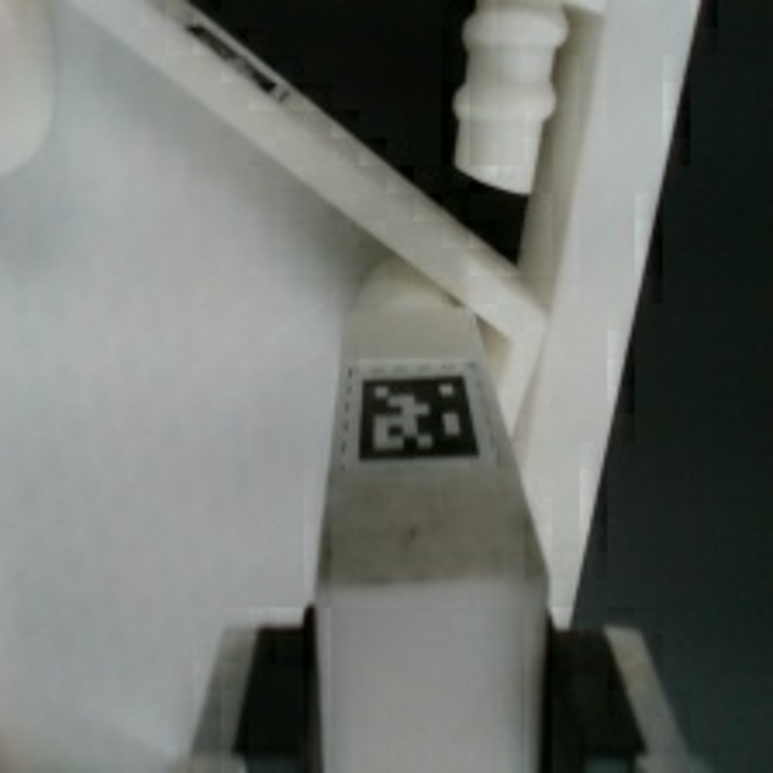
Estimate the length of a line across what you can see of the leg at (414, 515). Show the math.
True size ~ 2.7 cm
Opposite edges: (326, 515), (529, 515)
Size in pixels = 529 - 326 = 203 px
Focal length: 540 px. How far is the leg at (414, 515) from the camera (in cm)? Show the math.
Depth = focal length * true size / size in pixels = 540 * 2.7 / 203 = 7.2 cm
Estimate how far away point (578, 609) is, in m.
0.182
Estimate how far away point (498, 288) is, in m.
0.131
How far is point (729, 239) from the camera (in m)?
0.161
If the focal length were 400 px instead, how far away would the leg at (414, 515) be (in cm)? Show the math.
Depth = focal length * true size / size in pixels = 400 * 2.7 / 203 = 5.3 cm
